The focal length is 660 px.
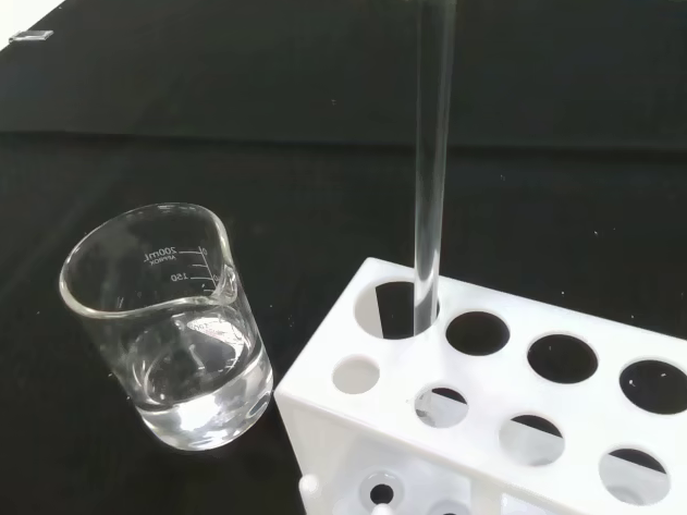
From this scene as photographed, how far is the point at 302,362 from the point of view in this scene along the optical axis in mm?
230

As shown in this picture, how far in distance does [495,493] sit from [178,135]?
41.4 cm

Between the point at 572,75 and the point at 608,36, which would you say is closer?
the point at 572,75

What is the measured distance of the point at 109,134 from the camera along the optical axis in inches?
21.59

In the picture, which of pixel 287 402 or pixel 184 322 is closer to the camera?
pixel 287 402

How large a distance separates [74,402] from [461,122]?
31.8 cm

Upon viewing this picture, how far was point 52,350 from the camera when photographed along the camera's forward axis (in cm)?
38.0

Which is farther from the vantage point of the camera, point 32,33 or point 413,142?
point 32,33

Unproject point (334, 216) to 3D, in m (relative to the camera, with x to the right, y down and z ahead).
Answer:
(-0.006, -0.027, 0.432)

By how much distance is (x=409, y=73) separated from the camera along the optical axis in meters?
0.553

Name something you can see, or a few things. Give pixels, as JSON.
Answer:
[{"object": "clear glass rod", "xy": [433, 158]}]

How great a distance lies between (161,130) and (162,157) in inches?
1.57

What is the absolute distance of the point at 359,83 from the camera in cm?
55.4

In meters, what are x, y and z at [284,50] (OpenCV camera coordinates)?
(-0.054, -0.191, 0.616)

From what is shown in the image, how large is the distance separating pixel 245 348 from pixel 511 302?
125mm

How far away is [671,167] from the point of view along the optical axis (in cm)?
41.8

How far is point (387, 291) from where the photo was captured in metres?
0.258

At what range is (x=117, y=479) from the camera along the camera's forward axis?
31.2 centimetres
